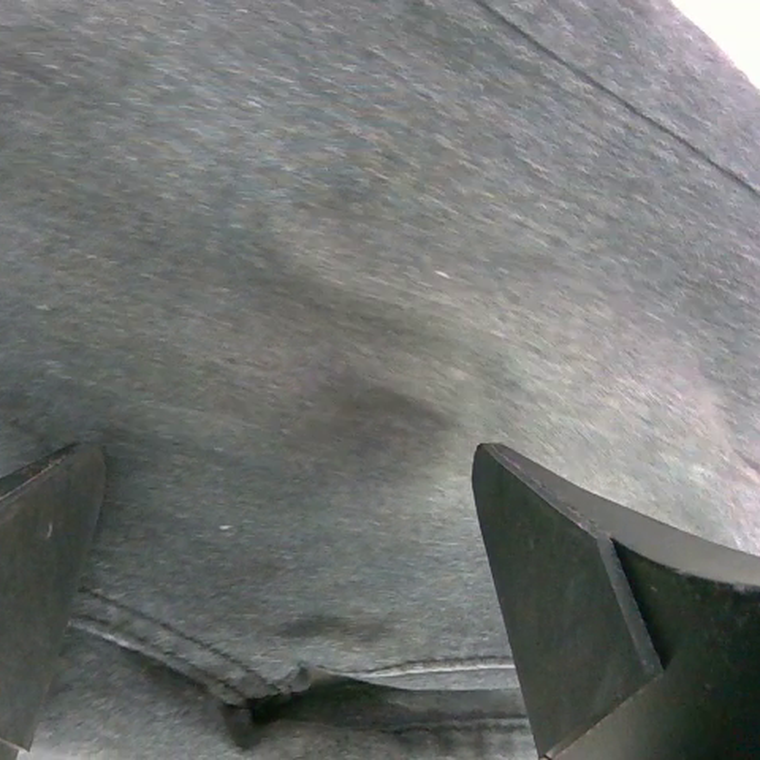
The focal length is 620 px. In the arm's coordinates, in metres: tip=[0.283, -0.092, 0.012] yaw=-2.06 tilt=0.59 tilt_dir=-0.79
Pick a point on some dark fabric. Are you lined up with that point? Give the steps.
Dark fabric: at (306, 238)
Where the gripper would land: (280, 443)
Gap right in the picture ~ 0.007 m
Gap up in the picture ~ 0.051 m
Picture right, in the arm's axes = (cos(yaw), sin(yaw)) = (cos(-2.06), sin(-2.06)) = (-0.470, -0.883)
Picture up, in the arm's axes = (-sin(yaw), cos(yaw)) = (0.883, -0.470)
Move = gap right * picture right + gap up * picture up = 0.007 * (-0.470, -0.883) + 0.051 * (0.883, -0.470) = (0.042, -0.030) m
Target = tip + move = (0.283, -0.092) + (0.042, -0.030) = (0.325, -0.122) m
Length of the move = sqrt(0.042**2 + (-0.030)**2) = 0.052 m
Lined up (within 0.02 m)? 0.052 >= 0.02, so no
